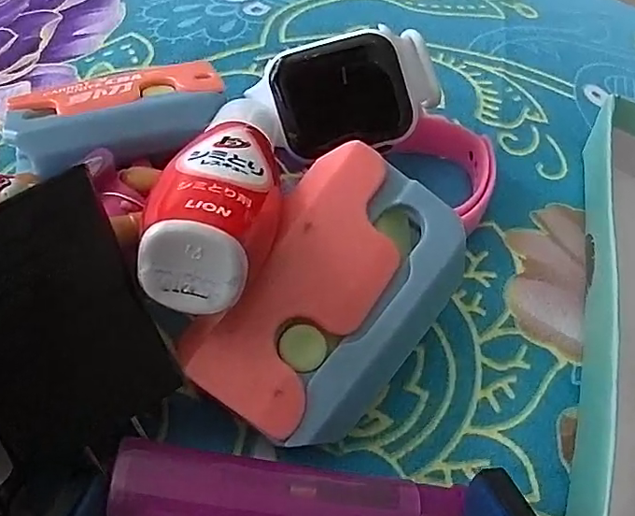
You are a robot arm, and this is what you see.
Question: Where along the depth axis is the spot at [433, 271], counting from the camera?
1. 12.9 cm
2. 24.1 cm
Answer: 1. 12.9 cm

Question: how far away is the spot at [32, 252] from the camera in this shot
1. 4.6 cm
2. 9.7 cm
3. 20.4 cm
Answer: 2. 9.7 cm

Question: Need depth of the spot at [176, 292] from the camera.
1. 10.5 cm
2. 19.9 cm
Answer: 1. 10.5 cm

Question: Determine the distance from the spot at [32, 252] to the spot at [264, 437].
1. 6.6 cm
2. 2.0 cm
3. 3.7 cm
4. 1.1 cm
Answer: 1. 6.6 cm

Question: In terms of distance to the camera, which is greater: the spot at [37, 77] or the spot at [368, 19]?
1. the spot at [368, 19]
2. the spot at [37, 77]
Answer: 1. the spot at [368, 19]

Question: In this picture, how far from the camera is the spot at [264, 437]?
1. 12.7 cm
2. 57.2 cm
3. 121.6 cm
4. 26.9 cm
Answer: 1. 12.7 cm

